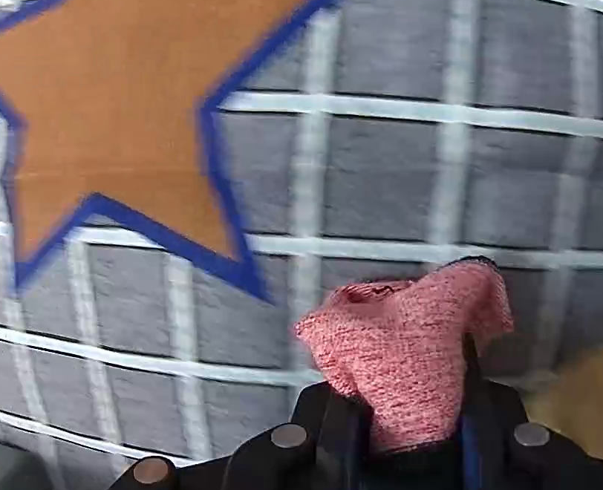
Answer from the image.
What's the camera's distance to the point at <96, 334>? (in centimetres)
16.4 cm

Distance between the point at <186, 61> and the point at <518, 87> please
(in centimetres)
10.9 cm

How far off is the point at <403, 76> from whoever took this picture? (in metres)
0.133 m

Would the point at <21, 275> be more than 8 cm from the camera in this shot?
Yep

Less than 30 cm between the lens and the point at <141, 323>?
Yep

